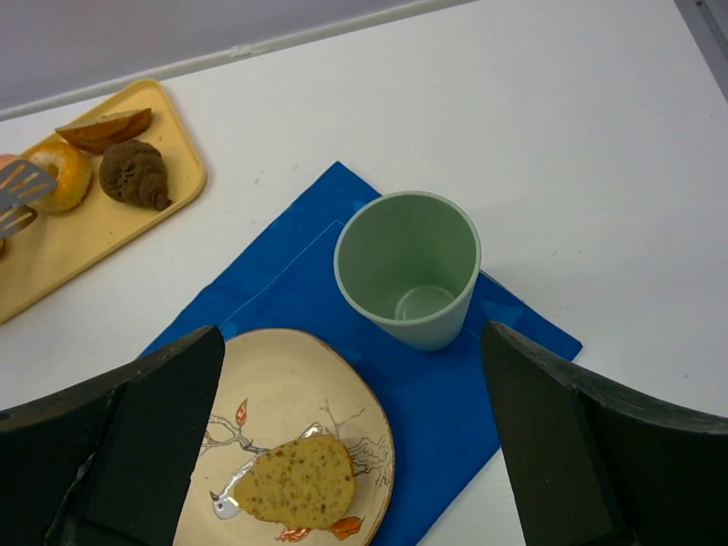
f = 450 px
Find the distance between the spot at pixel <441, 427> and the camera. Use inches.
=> Roughly 13.2in
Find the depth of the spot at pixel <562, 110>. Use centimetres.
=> Roughly 42.6cm
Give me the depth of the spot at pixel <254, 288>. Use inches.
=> Roughly 16.5in
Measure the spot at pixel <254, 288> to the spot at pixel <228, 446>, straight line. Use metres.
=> Roughly 0.139m
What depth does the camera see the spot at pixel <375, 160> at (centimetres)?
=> Roughly 45.3cm
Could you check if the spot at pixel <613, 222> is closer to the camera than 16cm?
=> No
